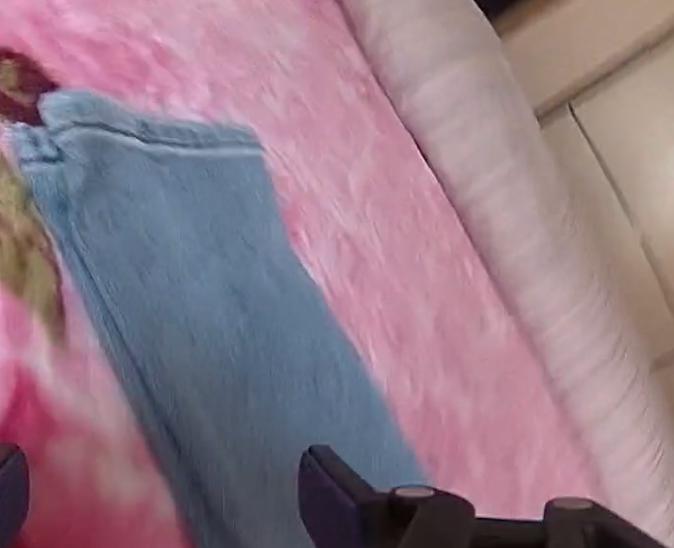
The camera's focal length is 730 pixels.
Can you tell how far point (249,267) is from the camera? 11.1 in
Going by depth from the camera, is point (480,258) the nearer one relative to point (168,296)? No
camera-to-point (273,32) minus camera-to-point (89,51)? 10.8 in
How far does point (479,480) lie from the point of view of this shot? 19.2 in
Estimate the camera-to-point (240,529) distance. 8.4 in
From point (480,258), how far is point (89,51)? 23.7 in
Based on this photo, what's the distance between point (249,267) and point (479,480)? 11.2 in
